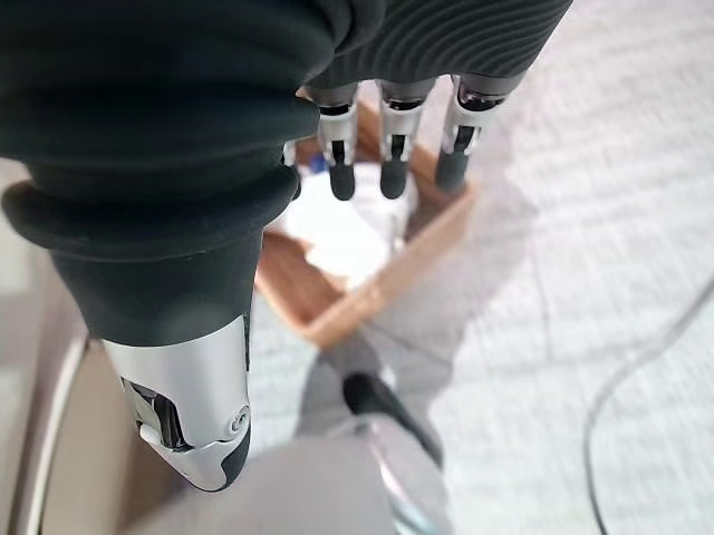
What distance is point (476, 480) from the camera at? ~53.3 centimetres
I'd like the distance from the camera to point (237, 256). ~6.2 centimetres
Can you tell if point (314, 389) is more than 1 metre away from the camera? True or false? false
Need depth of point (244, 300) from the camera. ~7.2 centimetres
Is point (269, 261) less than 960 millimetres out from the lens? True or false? true
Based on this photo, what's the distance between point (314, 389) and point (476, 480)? ~28.8 centimetres
